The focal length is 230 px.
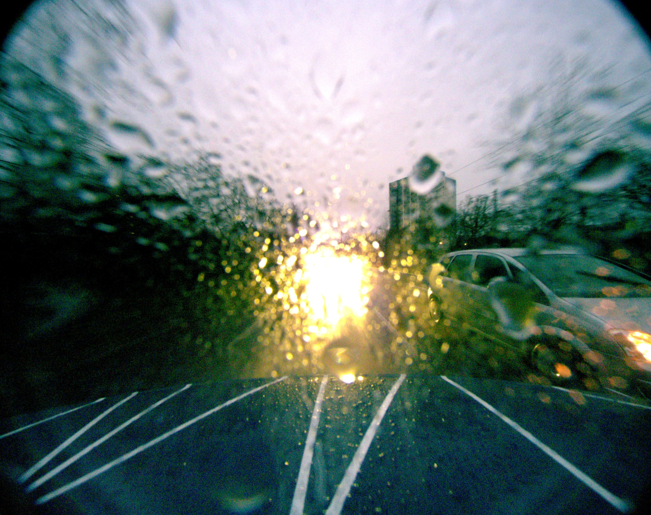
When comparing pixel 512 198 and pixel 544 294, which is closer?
pixel 544 294

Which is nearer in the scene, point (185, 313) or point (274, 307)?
point (185, 313)

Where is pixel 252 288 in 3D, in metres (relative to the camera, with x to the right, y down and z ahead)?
(-3.63, 1.40, 11.14)

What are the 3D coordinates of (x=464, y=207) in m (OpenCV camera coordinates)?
(25.06, -9.60, 41.77)

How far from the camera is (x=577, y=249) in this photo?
28459mm

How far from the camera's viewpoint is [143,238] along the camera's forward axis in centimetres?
1213

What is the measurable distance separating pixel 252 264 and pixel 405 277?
39.1 feet

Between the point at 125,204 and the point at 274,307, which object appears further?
the point at 125,204

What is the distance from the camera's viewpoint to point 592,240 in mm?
28709

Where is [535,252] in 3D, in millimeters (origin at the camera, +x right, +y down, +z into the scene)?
(30160, -1139, 33046)

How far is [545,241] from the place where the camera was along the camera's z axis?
3471cm

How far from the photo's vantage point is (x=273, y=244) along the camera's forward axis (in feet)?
81.7

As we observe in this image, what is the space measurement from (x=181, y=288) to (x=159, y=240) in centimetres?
877

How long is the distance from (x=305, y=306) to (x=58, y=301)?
557 centimetres

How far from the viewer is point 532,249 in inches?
1331

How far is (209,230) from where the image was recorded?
55.4 feet

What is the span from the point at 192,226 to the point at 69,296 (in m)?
14.1

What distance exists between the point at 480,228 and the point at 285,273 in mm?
39942

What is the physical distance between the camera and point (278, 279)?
16.4 m

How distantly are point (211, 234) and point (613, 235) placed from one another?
44126mm

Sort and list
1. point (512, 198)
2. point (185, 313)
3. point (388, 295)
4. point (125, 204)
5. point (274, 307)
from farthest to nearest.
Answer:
point (512, 198), point (125, 204), point (388, 295), point (274, 307), point (185, 313)

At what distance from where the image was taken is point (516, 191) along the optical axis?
111 ft

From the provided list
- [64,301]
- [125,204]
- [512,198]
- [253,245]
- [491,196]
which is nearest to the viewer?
[64,301]
